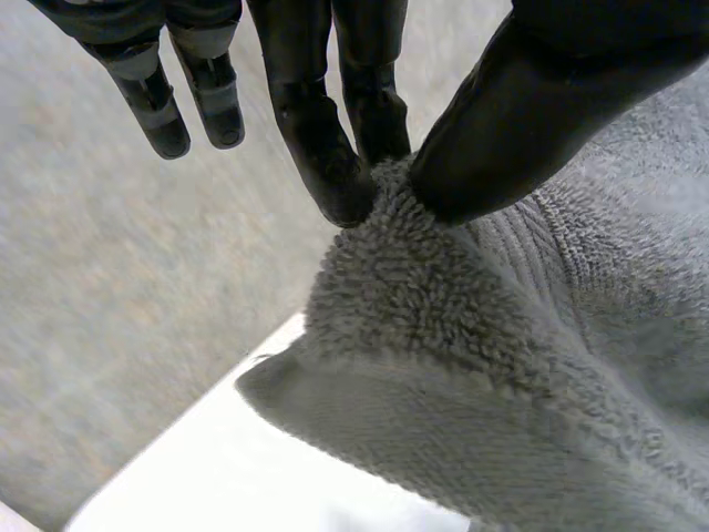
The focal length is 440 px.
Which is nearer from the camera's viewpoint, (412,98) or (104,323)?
(104,323)

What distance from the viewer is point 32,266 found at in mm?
522

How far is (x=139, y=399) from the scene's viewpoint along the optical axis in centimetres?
59.4

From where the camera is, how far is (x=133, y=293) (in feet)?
1.906

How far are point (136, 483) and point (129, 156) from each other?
0.416 meters

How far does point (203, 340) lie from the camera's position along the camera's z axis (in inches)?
24.89

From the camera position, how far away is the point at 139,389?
0.593m

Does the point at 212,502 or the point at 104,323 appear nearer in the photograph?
the point at 212,502

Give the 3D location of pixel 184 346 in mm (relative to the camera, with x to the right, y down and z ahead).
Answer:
(-244, 109, 619)

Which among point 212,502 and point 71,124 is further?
point 71,124

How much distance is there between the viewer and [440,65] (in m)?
0.819

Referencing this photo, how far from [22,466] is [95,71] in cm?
49.8

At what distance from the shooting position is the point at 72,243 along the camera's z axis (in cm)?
54.1

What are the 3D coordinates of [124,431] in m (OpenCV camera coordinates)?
(-0.314, 0.220, 0.587)

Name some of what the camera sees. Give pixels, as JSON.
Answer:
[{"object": "towel", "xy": [465, 333]}]

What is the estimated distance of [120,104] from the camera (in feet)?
1.826

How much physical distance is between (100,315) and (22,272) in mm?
99

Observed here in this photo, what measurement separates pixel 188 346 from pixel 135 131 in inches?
11.87
